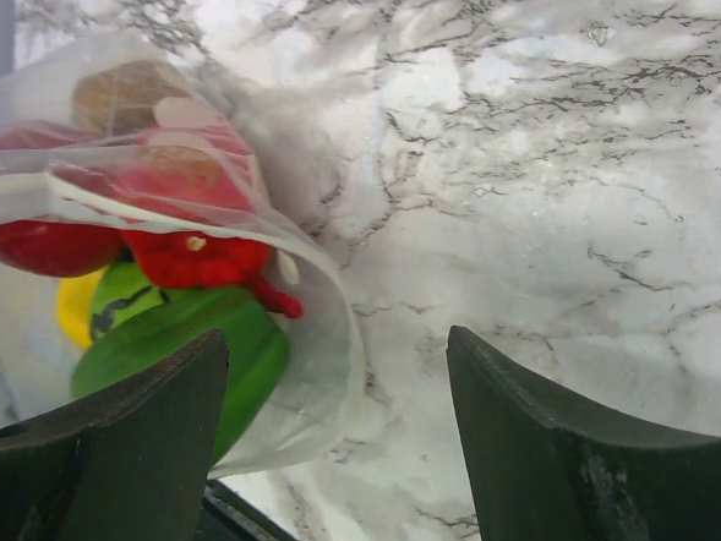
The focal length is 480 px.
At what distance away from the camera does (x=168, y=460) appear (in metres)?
0.10

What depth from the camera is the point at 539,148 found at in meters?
0.19

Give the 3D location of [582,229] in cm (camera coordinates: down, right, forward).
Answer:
(-1.5, 8.3, 18.1)

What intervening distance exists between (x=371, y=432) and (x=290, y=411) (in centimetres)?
5.9

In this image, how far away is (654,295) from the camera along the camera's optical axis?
167 mm

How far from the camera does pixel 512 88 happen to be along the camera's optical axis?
195 mm

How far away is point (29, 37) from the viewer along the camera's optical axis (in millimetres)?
500

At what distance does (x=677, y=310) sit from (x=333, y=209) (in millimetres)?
159

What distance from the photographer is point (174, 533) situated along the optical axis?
0.10 meters

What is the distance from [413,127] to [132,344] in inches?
6.20

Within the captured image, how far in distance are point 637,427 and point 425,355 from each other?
15.3 cm

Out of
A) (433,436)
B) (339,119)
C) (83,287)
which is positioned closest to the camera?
(433,436)

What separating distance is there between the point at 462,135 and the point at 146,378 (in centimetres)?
16.2

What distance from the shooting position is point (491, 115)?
200 millimetres

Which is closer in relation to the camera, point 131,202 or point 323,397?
point 131,202

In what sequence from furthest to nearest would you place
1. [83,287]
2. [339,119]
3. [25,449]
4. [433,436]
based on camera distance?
[83,287], [339,119], [433,436], [25,449]

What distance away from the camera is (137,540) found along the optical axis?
3.42 inches

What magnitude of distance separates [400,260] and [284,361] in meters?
0.08

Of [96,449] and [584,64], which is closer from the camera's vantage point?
[96,449]

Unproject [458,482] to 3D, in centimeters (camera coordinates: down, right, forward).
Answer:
(9.6, 4.4, 21.6)

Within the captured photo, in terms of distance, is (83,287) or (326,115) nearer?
(326,115)

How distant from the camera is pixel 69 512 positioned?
66 mm

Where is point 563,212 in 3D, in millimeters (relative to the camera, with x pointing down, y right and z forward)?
(-22, 78, 184)
